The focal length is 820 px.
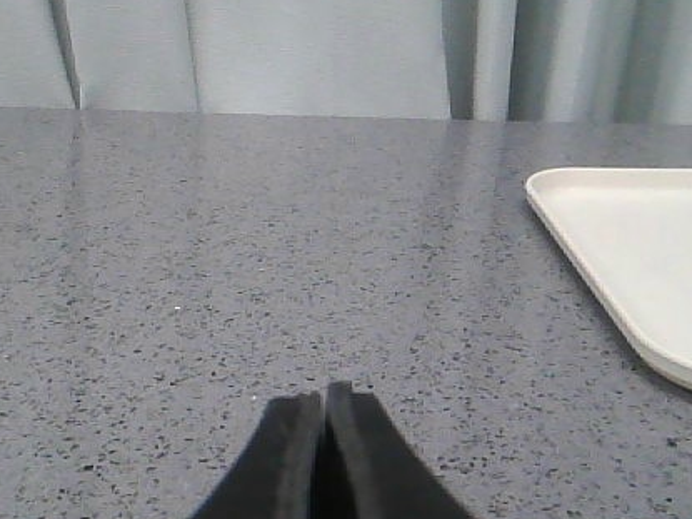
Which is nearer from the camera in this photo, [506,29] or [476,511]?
[476,511]

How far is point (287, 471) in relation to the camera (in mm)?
94

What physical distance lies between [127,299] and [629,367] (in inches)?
7.65

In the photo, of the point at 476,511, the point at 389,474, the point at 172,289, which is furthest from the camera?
the point at 172,289

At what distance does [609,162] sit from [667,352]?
0.273 m

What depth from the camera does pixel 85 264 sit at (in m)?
0.358

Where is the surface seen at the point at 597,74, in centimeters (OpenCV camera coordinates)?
(18.8, -13.8, 61.9)

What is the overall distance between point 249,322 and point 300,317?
0.021 metres

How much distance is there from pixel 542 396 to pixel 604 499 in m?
0.051

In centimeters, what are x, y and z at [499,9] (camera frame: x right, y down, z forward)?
(10.7, -17.5, 57.9)

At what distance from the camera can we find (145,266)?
0.359 meters

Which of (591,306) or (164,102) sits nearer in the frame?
(591,306)

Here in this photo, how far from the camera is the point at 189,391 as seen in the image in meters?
0.271

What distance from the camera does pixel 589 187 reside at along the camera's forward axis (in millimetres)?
464

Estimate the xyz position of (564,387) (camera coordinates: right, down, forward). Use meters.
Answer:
(0.075, 0.044, 0.283)

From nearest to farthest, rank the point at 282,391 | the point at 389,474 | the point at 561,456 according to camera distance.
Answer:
the point at 389,474 < the point at 561,456 < the point at 282,391

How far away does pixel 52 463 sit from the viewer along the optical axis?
9.27 inches

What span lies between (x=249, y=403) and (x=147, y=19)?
38.8cm

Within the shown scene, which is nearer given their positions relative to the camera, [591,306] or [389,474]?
[389,474]

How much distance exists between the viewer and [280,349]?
298 mm

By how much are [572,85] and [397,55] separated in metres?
0.131

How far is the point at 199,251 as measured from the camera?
0.376m

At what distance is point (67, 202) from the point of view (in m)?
0.428
